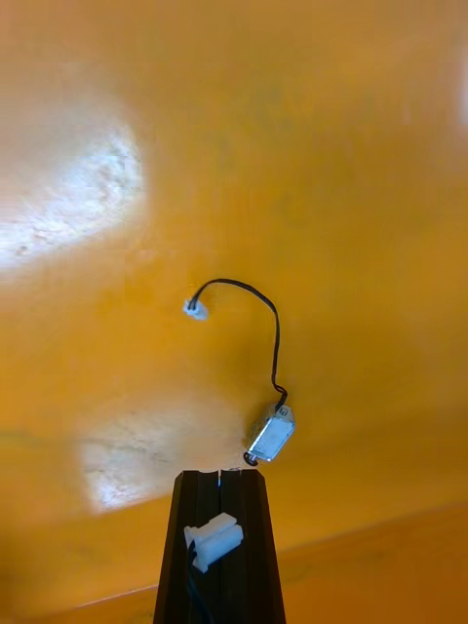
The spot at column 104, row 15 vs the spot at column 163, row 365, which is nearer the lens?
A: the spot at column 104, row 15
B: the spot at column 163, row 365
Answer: A
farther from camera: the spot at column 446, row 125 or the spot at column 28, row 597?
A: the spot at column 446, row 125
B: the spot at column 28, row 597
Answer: B
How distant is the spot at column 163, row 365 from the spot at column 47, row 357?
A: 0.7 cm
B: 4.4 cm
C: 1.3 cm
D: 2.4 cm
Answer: B
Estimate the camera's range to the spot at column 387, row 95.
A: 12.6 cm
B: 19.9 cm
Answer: A
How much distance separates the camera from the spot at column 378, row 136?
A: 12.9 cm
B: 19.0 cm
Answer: A
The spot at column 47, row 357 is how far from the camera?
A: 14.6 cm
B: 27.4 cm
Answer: A
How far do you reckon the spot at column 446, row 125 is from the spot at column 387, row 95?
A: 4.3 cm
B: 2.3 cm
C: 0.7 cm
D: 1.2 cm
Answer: B
